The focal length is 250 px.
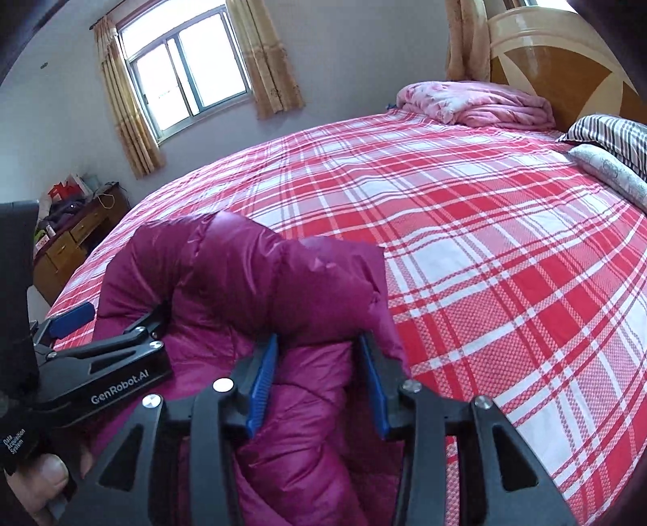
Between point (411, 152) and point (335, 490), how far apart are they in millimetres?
504

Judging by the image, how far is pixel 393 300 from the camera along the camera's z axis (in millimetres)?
174

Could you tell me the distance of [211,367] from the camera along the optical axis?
0.112m

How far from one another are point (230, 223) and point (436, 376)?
144mm

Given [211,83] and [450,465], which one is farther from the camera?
[211,83]

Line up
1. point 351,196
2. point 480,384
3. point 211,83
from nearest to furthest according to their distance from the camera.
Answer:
point 480,384 < point 351,196 < point 211,83

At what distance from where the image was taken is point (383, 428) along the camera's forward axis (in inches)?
2.53

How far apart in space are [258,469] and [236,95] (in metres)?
2.162

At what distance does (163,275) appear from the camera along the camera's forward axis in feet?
0.447

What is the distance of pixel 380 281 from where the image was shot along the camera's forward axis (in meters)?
0.139

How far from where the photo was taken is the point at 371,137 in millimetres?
573

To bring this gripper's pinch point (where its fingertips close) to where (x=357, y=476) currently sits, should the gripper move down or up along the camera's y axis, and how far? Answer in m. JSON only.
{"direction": "down", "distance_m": 0.064}

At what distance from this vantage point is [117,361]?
9.0cm

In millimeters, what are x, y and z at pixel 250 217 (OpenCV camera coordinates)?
(-99, -90, 357)

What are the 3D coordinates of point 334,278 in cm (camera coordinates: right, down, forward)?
(0.8, 0.1, 11.1)

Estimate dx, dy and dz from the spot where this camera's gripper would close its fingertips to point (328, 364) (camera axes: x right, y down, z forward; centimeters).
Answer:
(0.5, 0.2, -2.4)

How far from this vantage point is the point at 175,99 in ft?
4.745

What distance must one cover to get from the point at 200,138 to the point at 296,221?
6.392 feet

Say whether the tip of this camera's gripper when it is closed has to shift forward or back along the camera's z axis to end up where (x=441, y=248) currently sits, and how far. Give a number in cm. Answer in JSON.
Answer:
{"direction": "forward", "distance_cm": 7.1}

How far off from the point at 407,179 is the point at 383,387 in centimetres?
32.2

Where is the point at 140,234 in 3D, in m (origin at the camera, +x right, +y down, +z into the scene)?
(-0.126, -0.031, 0.144)

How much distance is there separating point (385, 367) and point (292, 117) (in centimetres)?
199.1

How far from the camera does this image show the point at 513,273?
155 millimetres

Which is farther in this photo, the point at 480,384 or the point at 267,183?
the point at 267,183

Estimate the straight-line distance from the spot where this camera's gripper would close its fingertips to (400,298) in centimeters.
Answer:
7.9

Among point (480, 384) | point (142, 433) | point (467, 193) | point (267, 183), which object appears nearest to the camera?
point (142, 433)
